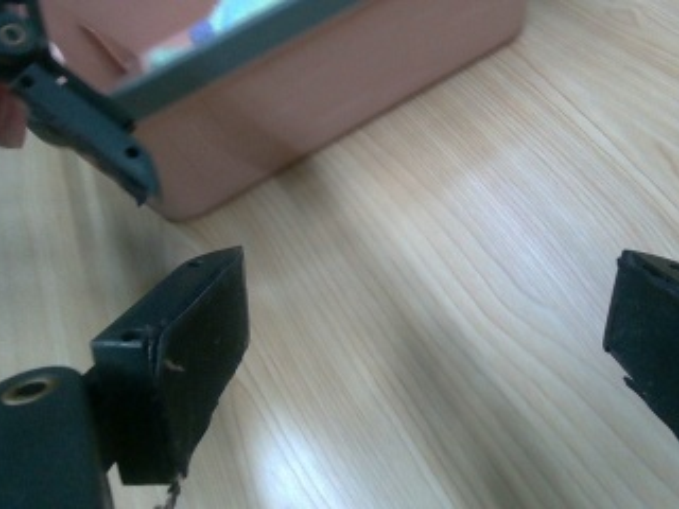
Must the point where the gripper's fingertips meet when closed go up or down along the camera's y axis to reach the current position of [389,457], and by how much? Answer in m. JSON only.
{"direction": "down", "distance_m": 0.072}

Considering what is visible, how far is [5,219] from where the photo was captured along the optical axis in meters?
0.306

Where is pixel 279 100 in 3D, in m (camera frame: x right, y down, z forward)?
(-0.028, -0.073, 0.221)

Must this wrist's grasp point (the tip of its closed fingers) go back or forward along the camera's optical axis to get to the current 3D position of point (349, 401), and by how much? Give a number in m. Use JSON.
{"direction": "forward", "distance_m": 0.081}

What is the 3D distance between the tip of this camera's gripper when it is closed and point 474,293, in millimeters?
96

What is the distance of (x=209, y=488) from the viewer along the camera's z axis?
0.192 metres

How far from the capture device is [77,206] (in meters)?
0.294

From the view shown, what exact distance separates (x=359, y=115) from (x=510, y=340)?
5.69 inches

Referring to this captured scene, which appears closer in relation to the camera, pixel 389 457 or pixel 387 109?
pixel 389 457

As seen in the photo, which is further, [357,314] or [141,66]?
[141,66]

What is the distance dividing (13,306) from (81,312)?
0.151 feet

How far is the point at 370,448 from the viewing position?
0.594 ft

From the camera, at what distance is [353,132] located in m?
0.263

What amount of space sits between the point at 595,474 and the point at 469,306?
7.7 centimetres

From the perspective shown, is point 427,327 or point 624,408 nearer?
point 624,408

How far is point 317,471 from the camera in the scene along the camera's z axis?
183mm

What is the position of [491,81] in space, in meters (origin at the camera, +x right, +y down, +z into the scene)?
(0.086, -0.098, 0.253)

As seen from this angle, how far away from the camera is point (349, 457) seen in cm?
18.2

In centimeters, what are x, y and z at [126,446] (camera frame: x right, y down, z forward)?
(-3.0, 2.7, 6.8)

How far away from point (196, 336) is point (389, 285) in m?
0.144

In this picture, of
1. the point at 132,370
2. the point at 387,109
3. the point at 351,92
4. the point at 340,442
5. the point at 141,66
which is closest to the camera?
the point at 132,370

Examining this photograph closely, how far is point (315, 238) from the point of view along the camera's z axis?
0.773 feet

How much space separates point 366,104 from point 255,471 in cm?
18.6

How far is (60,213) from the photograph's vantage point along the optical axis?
0.970 ft

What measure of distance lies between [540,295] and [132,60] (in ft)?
1.072

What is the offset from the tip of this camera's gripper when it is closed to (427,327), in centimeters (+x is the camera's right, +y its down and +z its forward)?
(1.9, 2.5, 8.6)

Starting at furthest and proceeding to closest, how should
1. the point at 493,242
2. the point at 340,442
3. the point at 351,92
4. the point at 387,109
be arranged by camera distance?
the point at 387,109 > the point at 351,92 > the point at 493,242 > the point at 340,442
